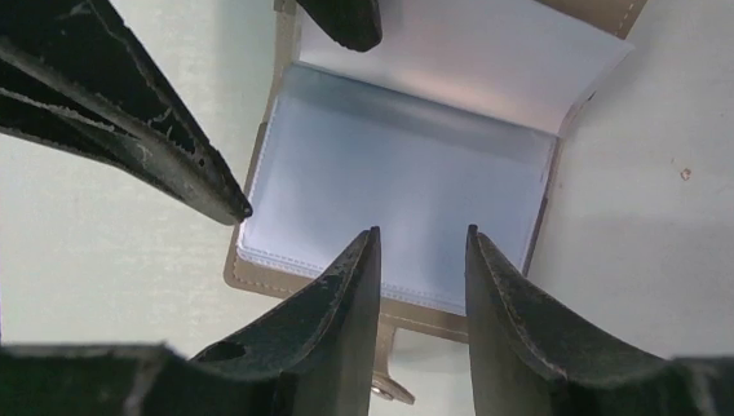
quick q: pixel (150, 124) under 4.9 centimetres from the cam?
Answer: no
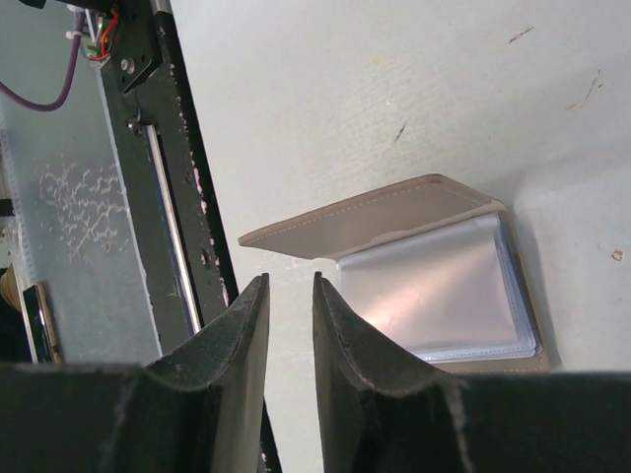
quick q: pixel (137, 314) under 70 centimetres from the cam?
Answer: yes
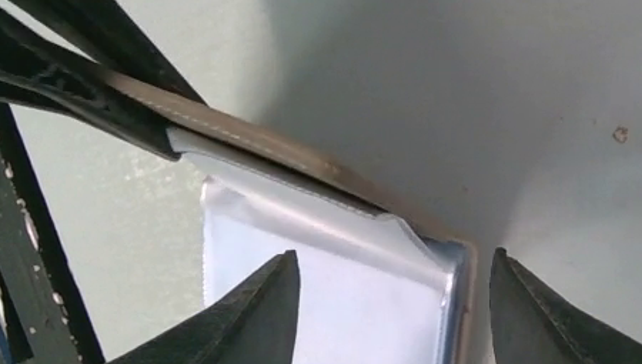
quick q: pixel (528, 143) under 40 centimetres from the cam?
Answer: yes
